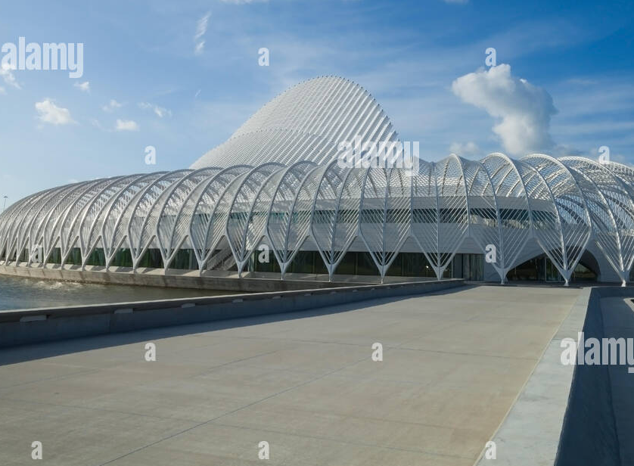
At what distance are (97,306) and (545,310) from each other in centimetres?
1387

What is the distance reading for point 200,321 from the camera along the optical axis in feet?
47.6

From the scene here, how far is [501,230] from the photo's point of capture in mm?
40483

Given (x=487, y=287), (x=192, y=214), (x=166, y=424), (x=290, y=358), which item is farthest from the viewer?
(x=192, y=214)

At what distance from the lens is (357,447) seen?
501cm

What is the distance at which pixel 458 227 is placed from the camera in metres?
41.7

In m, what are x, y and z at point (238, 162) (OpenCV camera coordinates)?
(-8.76, -8.08, 67.03)

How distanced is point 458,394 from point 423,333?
18.4 feet

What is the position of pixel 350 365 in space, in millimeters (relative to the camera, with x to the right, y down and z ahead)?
(519, 1962, 8798)

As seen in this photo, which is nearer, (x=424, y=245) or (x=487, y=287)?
(x=487, y=287)

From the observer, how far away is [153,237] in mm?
53832

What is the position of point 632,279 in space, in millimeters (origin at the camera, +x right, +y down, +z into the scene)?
(25890, 3891, 45846)

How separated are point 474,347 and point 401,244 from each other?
106 ft

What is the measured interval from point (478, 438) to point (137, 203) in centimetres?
5231

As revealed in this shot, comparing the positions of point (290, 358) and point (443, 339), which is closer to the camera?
point (290, 358)

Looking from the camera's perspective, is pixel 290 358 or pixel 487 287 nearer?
pixel 290 358

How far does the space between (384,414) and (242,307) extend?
10295mm

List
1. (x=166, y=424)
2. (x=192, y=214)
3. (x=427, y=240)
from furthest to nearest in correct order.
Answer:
(x=192, y=214) → (x=427, y=240) → (x=166, y=424)

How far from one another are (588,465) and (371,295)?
1873 cm

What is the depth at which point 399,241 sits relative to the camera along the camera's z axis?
42.9m

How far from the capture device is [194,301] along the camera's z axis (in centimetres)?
1451

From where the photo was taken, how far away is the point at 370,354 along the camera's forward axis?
388 inches

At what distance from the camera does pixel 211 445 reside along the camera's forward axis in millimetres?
5106
